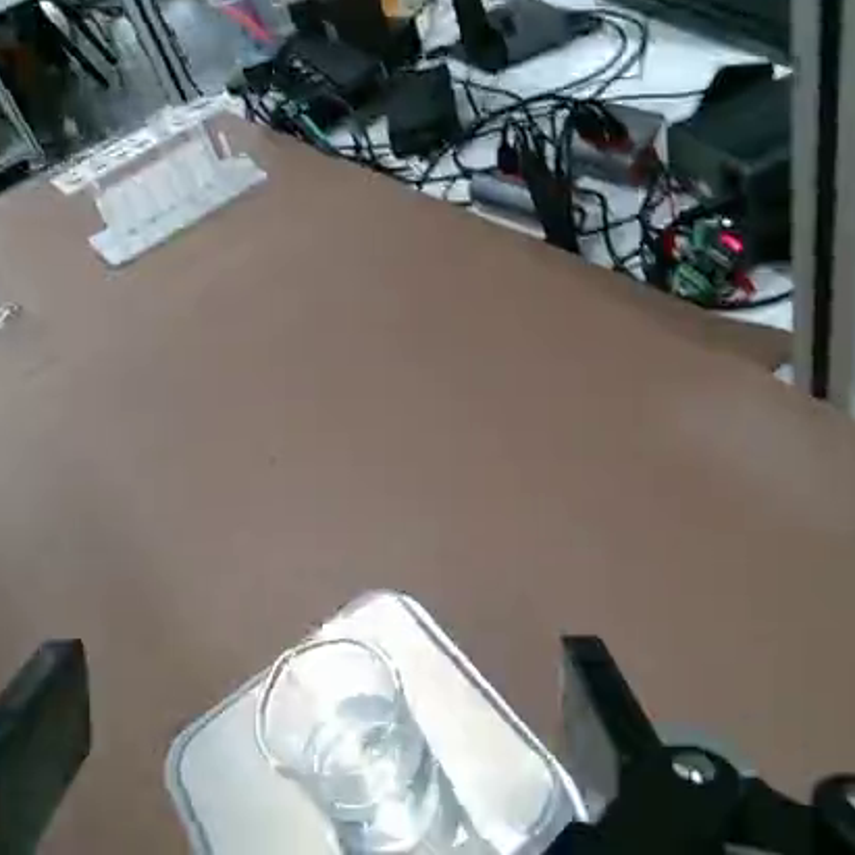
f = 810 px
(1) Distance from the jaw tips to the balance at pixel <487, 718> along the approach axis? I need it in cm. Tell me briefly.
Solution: 18.6cm along the approach axis.
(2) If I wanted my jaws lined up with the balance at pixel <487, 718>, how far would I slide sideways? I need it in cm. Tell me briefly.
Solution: Approximately 5.8cm right.
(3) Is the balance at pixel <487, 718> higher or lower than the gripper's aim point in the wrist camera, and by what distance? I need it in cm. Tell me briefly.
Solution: Around 12.7cm down, I think.
